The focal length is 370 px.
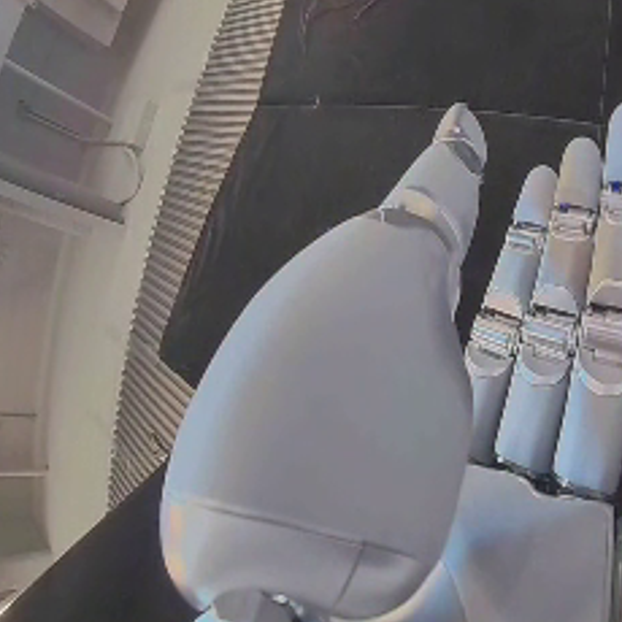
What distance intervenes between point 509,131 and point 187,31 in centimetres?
160.4

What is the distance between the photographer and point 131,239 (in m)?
1.677

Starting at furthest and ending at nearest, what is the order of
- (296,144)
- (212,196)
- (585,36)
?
(212,196)
(296,144)
(585,36)

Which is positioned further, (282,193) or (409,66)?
(282,193)

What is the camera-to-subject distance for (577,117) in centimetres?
55.2

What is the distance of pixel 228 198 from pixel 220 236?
0.342 ft

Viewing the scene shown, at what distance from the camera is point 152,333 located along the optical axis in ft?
4.889

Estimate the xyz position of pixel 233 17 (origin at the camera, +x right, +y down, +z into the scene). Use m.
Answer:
(-0.389, -0.982, 1.405)

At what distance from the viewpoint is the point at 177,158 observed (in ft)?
4.980

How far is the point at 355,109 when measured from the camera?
0.920 m

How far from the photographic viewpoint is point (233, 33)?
54.48 inches

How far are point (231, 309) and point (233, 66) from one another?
81.8 cm

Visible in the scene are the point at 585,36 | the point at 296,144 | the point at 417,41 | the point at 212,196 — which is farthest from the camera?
the point at 212,196

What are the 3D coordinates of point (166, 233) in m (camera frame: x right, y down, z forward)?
(-0.608, -0.237, 1.501)

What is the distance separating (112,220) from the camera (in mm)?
1756

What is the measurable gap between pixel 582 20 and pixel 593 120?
0.204 meters

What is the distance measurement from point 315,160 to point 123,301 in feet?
3.828

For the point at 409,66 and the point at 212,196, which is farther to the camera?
the point at 212,196

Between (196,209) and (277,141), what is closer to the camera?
(277,141)

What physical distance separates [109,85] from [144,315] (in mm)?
1151

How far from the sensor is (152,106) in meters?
1.682

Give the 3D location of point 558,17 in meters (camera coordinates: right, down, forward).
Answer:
(0.514, -0.517, 0.566)

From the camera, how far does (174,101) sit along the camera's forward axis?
1.581 metres
